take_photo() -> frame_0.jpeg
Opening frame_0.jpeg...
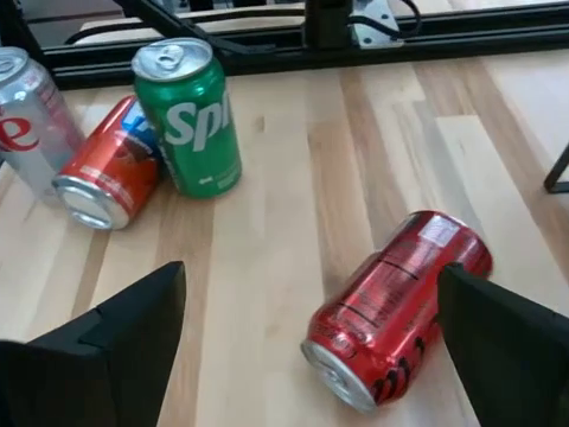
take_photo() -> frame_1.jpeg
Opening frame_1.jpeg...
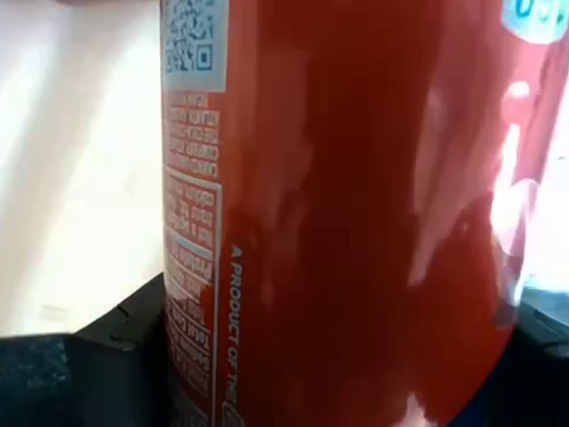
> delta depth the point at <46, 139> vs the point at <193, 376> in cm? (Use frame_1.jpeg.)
Around 12.8 centimetres deeper.
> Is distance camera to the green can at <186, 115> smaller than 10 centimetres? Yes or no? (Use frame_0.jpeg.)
No.
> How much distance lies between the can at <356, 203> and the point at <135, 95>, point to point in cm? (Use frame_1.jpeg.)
Close to 22.2 centimetres.
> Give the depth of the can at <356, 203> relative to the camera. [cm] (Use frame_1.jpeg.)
I'd estimate 5.5 centimetres.
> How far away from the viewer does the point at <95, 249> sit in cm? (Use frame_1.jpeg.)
Close to 24.3 centimetres.
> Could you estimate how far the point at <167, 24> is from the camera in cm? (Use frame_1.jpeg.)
6.4 centimetres, roughly.
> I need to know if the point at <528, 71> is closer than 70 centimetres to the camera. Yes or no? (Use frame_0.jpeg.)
Yes.
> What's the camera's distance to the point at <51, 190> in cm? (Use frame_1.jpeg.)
Maybe 20.6 centimetres.
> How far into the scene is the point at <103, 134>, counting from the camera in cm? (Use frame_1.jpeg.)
I'd estimate 22.6 centimetres.
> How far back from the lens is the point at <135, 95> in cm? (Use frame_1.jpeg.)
About 23.8 centimetres from the camera.
